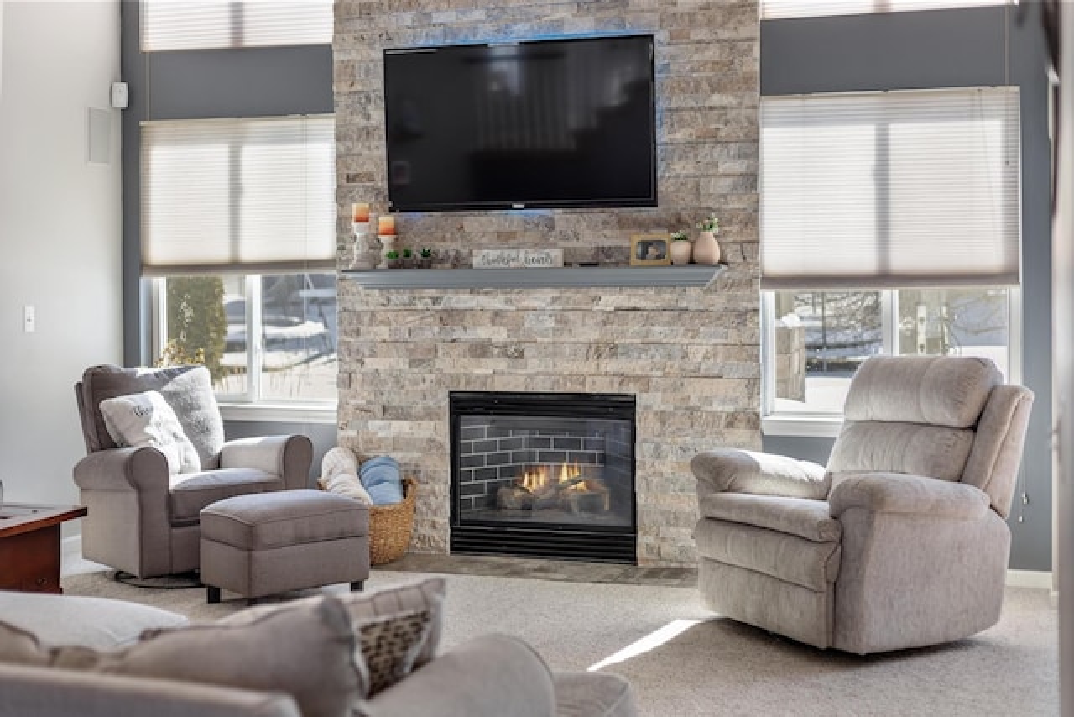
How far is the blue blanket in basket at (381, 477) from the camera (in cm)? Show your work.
Edge pixels: (381, 455), (381, 505)
Actual size: about 23.7 cm
Size in pixels = 505 - 455 = 50 px
Focal length: about 1300 px
Depth = focal length * actual size / size in pixels = 1300 * 23.7 / 50 = 616.2 cm
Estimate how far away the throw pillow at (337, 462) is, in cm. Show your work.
Edge pixels: (320, 463), (359, 463)
Actual size: about 18.3 cm
Size in pixels = 359 - 320 = 39 px
Depth = focal length * actual size / size in pixels = 1300 * 18.3 / 39 = 610.0 cm
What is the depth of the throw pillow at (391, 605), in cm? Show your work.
Edge pixels: (344, 600), (444, 600)
Actual size: about 14.7 cm
Size in pixels = 444 - 344 = 100 px
Depth = focal length * actual size / size in pixels = 1300 * 14.7 / 100 = 191.1 cm
